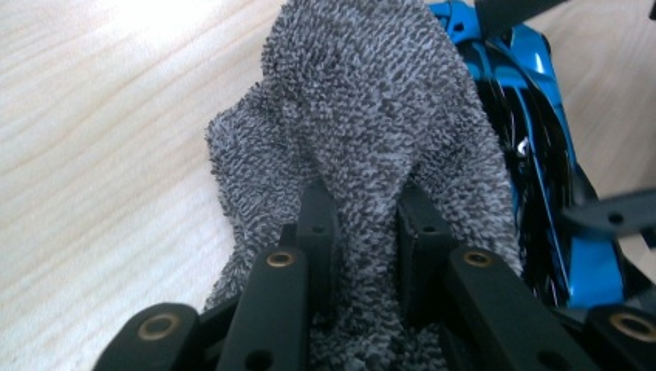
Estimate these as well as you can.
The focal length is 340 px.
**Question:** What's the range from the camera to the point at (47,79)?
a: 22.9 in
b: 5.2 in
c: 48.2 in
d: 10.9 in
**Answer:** b: 5.2 in

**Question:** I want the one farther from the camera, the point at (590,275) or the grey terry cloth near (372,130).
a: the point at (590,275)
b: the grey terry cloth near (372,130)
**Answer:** a: the point at (590,275)

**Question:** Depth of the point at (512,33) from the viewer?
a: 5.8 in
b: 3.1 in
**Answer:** a: 5.8 in

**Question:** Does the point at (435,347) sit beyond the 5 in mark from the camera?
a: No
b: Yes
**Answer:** a: No

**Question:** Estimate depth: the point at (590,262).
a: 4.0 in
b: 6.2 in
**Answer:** a: 4.0 in

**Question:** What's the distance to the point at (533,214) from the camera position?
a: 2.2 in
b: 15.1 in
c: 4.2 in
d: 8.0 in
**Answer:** c: 4.2 in

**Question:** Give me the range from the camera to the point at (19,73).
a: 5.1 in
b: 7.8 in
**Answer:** a: 5.1 in

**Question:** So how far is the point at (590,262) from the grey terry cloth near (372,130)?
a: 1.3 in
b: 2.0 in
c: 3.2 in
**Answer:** c: 3.2 in

